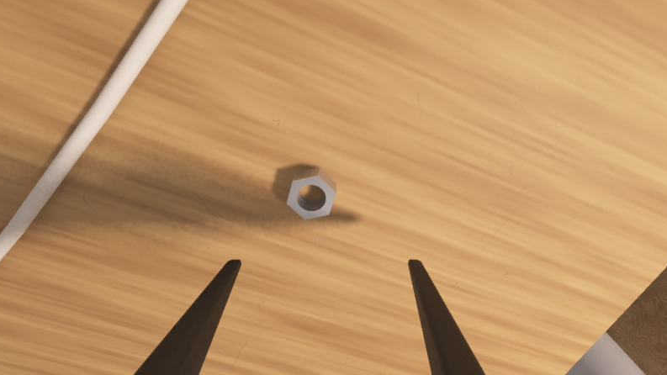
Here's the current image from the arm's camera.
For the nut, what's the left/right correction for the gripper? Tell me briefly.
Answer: Maybe 0.008 m to the left.
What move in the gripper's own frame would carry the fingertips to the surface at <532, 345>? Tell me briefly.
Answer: 0.118 m to the right, 0.083 m down and 0.028 m forward to get there.
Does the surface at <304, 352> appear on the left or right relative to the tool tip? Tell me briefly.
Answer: Left, that's it.
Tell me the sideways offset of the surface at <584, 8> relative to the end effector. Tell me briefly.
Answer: 0.099 m to the right, more or less.
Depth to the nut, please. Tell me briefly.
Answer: The camera is 0.145 m from the nut.
